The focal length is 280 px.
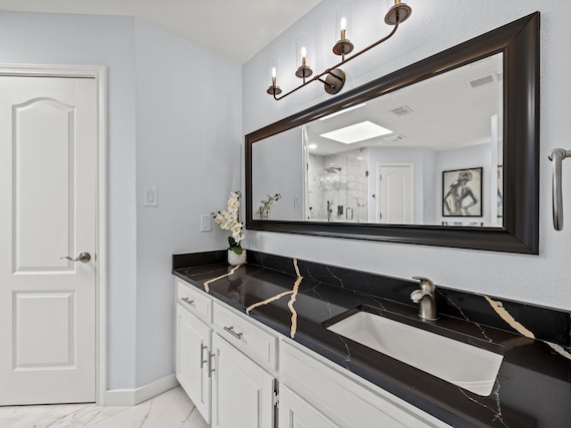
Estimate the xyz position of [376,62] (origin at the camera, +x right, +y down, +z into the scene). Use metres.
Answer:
(0.43, -0.71, 1.35)

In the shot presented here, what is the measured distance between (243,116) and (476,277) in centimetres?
190

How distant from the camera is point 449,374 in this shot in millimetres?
925

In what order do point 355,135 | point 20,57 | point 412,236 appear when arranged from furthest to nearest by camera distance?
point 20,57 > point 355,135 > point 412,236

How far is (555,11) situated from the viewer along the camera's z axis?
89 cm

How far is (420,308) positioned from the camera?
3.57 ft

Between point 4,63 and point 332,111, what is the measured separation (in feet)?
6.65

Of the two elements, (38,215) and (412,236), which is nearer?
(412,236)

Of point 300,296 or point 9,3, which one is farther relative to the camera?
point 9,3

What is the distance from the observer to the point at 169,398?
1.88 metres

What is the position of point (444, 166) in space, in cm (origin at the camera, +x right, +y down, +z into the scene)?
(64, -19, 117)

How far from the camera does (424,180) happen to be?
1219 millimetres

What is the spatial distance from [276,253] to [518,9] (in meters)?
1.60

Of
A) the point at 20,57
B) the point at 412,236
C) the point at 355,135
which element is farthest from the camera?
the point at 20,57

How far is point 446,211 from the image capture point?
3.76ft

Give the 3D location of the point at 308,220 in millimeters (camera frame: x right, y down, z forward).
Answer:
(138, 36, 1725)

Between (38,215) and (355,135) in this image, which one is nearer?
(355,135)

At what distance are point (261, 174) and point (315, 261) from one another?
30.9 inches

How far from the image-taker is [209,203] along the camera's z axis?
2.15 metres

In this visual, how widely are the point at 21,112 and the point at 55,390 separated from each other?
69.8 inches

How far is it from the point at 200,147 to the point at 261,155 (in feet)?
1.50

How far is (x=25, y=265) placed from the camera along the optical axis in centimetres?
176

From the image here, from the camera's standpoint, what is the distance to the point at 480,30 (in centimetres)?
104
